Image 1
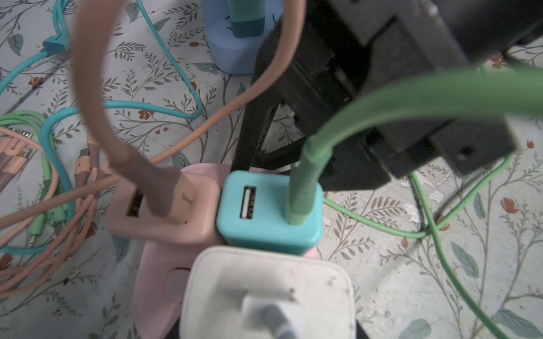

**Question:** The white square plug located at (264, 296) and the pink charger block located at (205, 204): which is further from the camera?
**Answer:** The pink charger block.

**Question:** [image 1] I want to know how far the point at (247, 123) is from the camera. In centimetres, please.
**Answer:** Approx. 9.3 cm.

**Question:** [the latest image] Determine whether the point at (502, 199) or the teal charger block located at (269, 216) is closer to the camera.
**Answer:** The teal charger block located at (269, 216).

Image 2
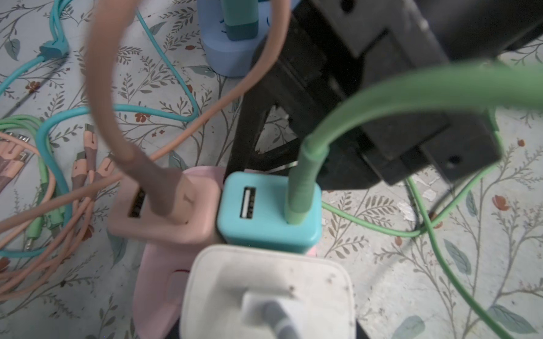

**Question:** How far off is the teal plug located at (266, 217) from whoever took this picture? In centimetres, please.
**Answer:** Approx. 7.6 cm.

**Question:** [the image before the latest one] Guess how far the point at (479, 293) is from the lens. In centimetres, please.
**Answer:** Approx. 14.1 cm.

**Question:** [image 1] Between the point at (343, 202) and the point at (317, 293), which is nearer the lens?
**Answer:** The point at (317, 293).

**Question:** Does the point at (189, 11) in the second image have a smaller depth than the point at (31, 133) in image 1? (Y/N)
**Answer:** N.

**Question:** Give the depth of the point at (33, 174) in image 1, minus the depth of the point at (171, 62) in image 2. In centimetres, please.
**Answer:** -4.8 cm.

